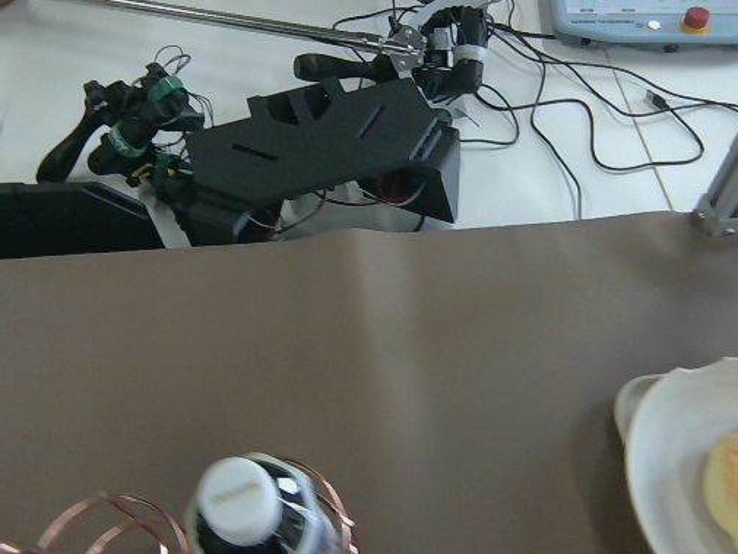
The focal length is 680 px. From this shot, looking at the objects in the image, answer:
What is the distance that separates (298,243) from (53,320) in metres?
0.218

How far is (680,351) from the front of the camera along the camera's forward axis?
0.544 meters

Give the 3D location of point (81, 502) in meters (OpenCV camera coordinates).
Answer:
(-0.207, 0.161, 0.489)

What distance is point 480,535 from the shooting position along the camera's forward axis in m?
0.470

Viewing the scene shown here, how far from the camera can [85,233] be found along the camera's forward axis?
643 mm

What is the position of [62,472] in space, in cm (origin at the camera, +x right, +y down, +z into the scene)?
(-22.6, 14.4, 50.0)

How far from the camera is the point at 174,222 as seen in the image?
0.736 m

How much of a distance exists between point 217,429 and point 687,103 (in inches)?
27.46

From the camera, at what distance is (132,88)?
0.723 m

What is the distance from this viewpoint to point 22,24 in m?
0.974

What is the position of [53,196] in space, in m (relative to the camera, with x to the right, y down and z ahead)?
(-0.284, -0.072, 0.607)

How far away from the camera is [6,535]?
476 millimetres

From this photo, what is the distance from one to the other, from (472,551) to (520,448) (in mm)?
83

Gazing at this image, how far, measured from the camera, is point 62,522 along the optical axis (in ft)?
1.565

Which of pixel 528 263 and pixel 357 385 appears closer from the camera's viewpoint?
pixel 357 385

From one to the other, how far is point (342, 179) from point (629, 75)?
479 millimetres

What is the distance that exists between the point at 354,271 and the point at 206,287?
0.423ft

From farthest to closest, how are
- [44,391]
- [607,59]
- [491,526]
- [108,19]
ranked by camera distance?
[108,19] > [607,59] > [44,391] > [491,526]

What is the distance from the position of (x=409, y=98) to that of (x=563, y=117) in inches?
10.09

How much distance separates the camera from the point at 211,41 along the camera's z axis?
93.9cm

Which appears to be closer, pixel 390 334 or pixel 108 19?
pixel 390 334

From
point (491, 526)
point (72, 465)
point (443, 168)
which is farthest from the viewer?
point (443, 168)
